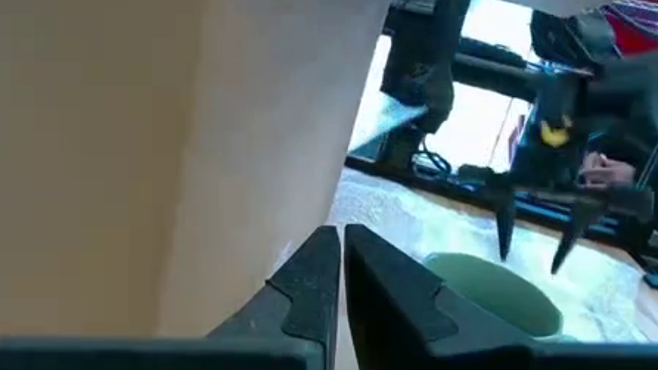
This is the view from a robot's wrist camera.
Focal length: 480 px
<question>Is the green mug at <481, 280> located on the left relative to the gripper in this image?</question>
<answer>No.</answer>
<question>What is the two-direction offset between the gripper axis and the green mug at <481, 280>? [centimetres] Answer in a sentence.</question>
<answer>Move the gripper 11.8 centimetres to the right and 13.0 centimetres down.</answer>
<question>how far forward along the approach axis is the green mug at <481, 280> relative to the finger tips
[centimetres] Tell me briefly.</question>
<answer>19.0 centimetres.</answer>
